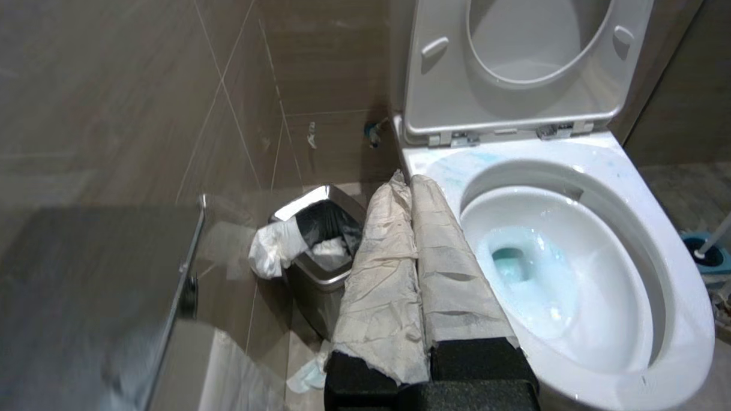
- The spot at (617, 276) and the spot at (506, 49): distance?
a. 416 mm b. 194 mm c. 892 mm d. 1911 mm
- a.
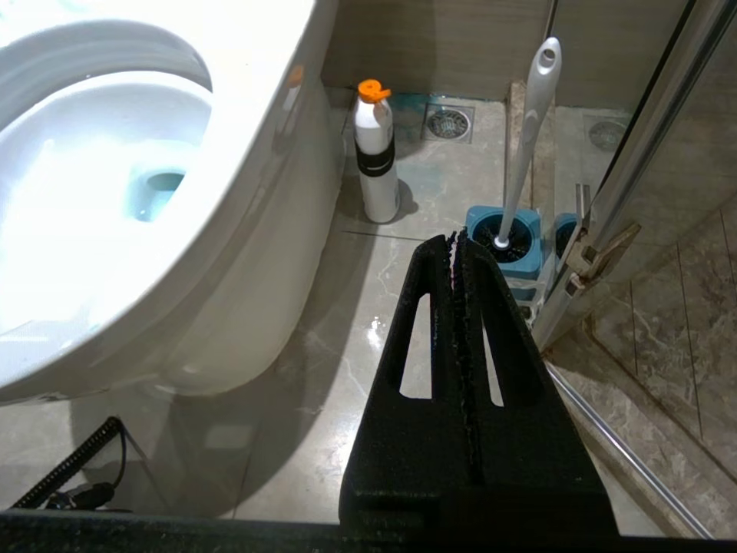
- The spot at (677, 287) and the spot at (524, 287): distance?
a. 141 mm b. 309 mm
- b.
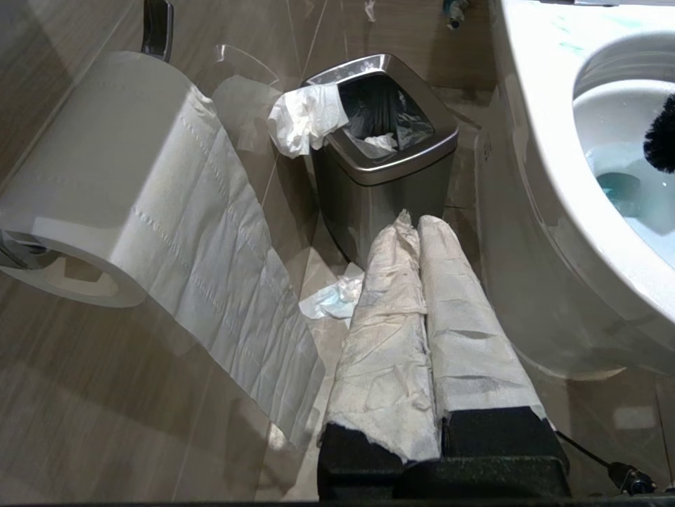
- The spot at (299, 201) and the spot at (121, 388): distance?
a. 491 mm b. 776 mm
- a.
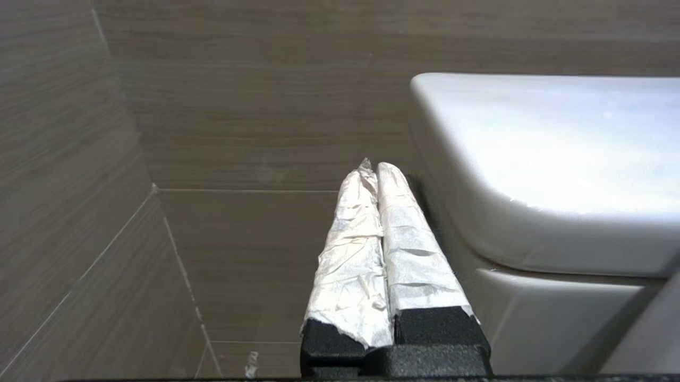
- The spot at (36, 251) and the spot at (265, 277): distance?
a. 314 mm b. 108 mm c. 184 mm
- a.
